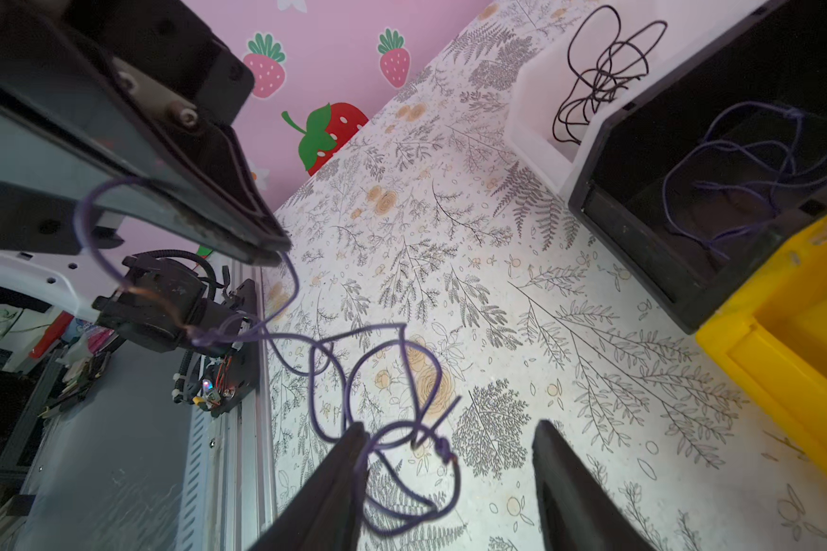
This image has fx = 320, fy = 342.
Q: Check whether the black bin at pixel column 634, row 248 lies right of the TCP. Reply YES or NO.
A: YES.
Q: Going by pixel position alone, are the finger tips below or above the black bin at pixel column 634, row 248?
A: Below.
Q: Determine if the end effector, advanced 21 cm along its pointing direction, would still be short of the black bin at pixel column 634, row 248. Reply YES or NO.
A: NO.
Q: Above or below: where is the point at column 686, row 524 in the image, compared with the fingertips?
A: Below.
